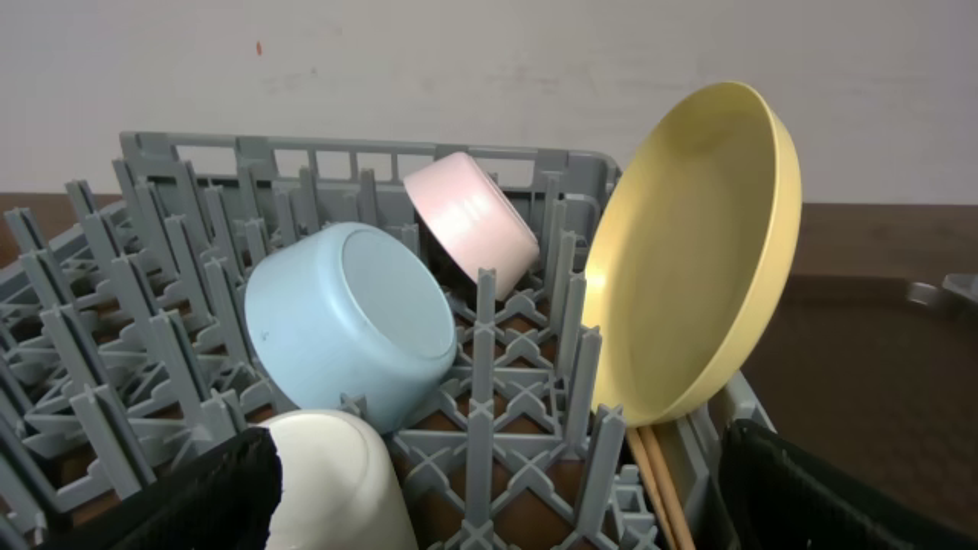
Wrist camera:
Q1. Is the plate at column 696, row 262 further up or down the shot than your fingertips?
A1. Up

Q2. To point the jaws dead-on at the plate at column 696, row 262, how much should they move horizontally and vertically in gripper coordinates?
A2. 11.6 cm to the right, then 4.4 cm down

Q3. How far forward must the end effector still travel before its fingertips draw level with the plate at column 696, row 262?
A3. About 18.6 cm

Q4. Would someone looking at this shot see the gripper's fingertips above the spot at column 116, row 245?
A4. No

